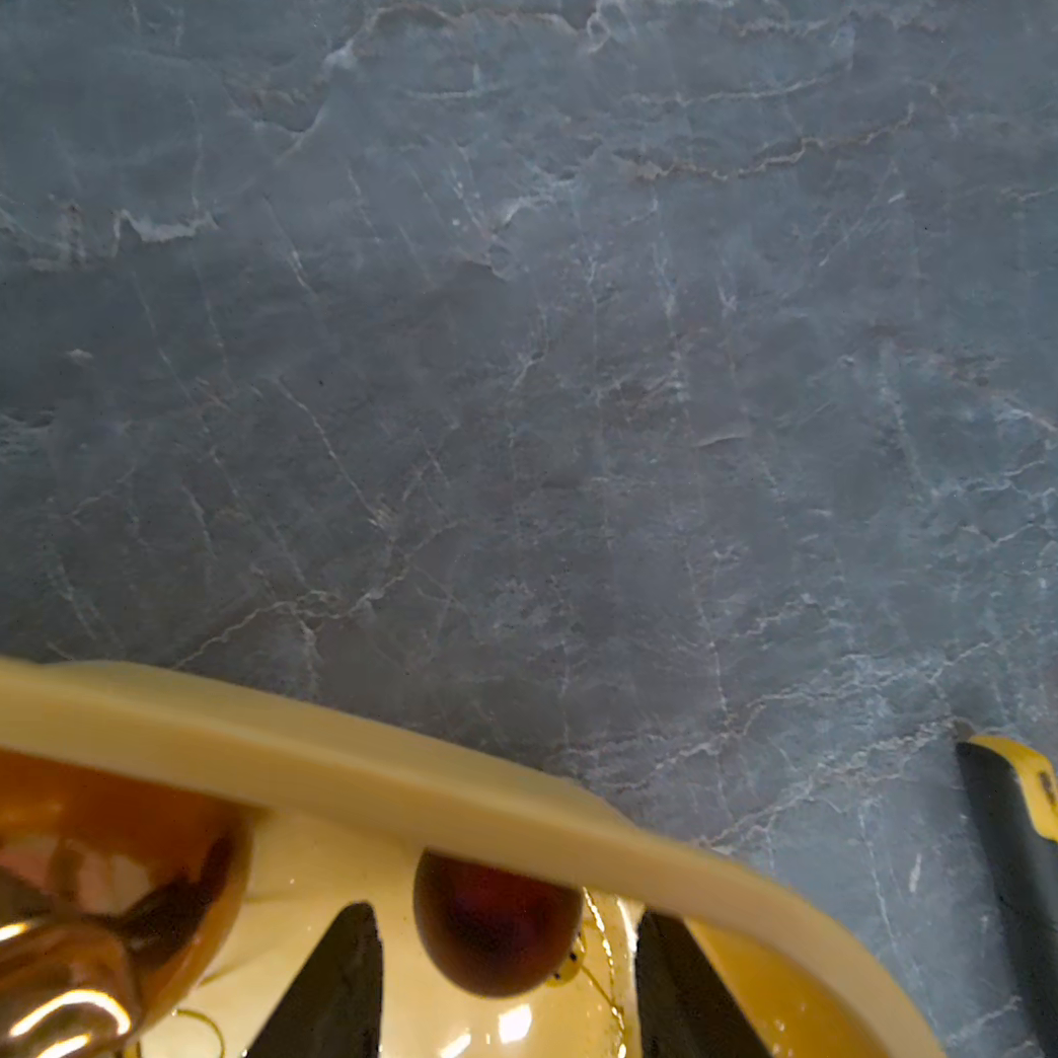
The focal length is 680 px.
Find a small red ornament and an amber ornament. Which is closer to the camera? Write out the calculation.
Small red ornament: pixel (495, 925), depth ≈ 10.2 cm
Amber ornament: pixel (30, 907), depth ≈ 7.6 cm
Depths: 7.6 < 10.2
Answer: amber ornament
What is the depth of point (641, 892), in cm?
6.4
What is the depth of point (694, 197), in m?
0.131
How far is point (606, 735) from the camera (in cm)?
13.0
